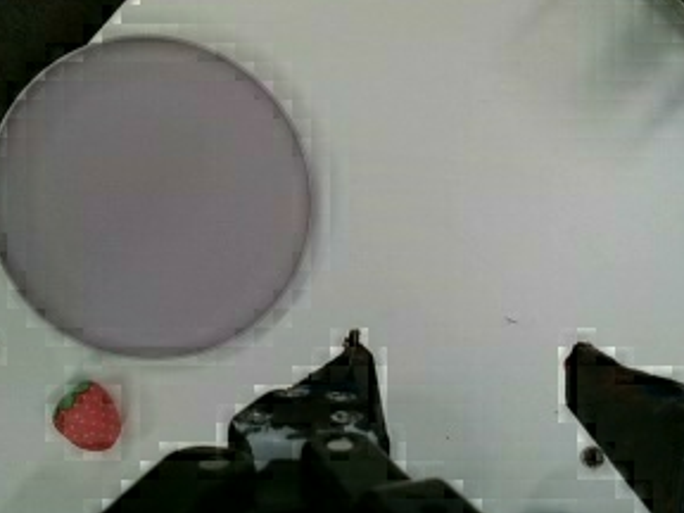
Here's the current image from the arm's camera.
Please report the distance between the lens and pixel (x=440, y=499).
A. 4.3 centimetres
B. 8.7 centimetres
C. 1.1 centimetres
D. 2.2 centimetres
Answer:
B
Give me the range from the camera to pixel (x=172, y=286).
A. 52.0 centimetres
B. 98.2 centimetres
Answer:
A
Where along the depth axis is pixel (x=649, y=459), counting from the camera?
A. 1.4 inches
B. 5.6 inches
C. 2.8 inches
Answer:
B
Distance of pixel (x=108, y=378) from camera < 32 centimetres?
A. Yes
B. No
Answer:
B
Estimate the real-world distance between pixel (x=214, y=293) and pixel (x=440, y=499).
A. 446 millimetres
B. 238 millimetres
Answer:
A
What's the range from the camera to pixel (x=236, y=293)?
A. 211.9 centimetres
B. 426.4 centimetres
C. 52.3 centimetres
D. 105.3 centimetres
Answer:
C
